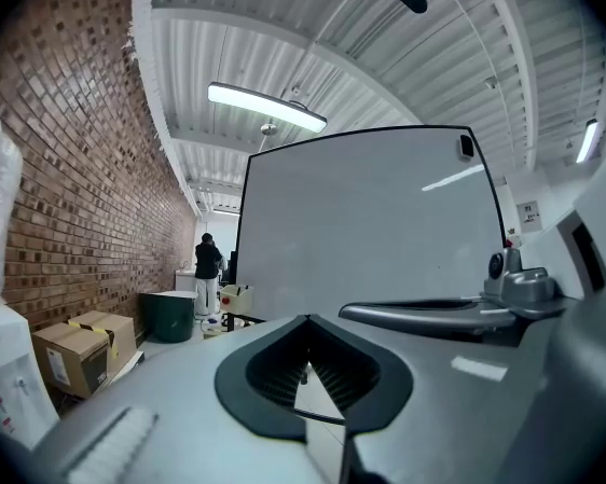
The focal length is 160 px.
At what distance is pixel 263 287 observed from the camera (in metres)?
0.721

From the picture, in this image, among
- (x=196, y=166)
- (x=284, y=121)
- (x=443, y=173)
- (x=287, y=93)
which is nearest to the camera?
(x=443, y=173)

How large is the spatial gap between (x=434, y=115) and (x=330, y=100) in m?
1.455

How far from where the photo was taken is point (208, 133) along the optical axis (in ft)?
6.869

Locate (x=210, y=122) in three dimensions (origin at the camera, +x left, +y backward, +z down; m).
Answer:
(1.366, -1.892, -1.767)

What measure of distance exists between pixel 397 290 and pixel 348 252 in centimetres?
23.3

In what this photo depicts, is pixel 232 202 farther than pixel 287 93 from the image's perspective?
Yes

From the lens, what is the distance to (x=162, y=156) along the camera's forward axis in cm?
168.2

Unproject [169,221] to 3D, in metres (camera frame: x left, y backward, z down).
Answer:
(2.424, -2.477, -0.369)

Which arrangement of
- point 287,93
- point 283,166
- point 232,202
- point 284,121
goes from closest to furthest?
point 283,166 < point 287,93 < point 284,121 < point 232,202

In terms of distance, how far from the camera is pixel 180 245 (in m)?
3.335

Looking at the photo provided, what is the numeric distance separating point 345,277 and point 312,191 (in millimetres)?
408

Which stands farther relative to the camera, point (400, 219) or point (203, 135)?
point (203, 135)

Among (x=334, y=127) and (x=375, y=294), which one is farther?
(x=334, y=127)

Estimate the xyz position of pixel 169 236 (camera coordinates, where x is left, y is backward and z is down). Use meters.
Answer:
(2.491, -2.557, -0.096)

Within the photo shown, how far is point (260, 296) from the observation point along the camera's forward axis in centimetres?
71.8

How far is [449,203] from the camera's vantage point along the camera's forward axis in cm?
50.9

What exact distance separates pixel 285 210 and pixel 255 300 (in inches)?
17.52

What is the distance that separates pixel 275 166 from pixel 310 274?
0.595m

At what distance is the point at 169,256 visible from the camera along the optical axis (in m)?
2.633

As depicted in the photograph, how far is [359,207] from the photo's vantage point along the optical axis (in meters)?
0.639

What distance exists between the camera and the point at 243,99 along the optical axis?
3.884ft

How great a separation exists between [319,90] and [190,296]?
298.2 cm
